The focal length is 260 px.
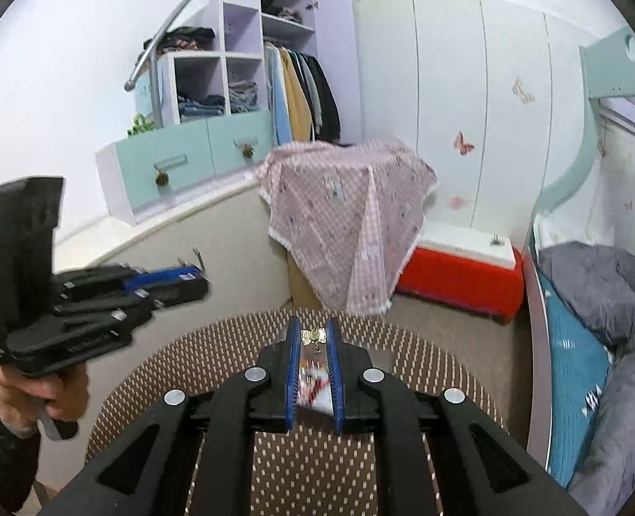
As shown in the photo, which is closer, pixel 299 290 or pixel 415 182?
pixel 415 182

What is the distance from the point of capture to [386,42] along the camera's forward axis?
1096mm

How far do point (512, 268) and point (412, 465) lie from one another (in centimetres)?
141.2

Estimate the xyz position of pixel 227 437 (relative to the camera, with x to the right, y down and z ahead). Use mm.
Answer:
(-21, 43, 49)

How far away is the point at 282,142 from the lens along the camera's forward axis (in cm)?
114.8

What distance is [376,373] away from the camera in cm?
7.7

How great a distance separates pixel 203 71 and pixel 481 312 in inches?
74.78

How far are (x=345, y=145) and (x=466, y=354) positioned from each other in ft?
4.364

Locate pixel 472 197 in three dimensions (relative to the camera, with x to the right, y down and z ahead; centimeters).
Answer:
(90.8, -35.6, 131.6)

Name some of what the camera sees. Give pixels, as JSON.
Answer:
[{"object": "small gold bow-shaped earring", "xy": [313, 335]}]

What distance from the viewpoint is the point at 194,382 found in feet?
1.051

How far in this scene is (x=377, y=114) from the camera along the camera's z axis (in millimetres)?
1377

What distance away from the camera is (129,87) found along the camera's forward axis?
22.17 inches

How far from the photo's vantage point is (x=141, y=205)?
28.64 inches

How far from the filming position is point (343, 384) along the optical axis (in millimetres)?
74

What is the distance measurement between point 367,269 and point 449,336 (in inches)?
26.74

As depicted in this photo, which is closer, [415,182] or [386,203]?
[386,203]

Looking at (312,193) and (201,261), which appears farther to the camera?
(312,193)
